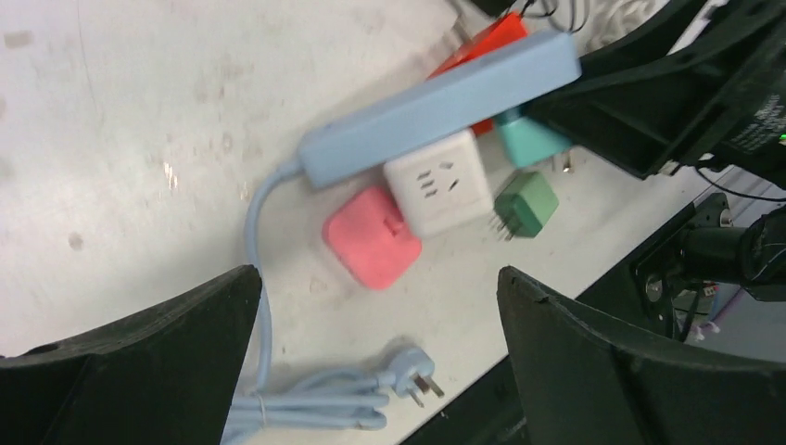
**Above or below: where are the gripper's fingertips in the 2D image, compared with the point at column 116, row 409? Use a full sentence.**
The gripper's fingertips appear above the point at column 116, row 409 in the 2D image.

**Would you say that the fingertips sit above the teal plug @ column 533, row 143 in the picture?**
No.

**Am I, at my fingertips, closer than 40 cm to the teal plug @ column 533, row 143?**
yes

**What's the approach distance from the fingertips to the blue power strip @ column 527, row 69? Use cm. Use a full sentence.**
The forward offset of the blue power strip @ column 527, row 69 from the gripper's fingertips along the tool axis is 13.2 cm.

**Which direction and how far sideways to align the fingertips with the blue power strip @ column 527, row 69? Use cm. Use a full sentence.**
Seen from the wrist camera, the blue power strip @ column 527, row 69 is offset from the fingertips by 8.1 cm right.

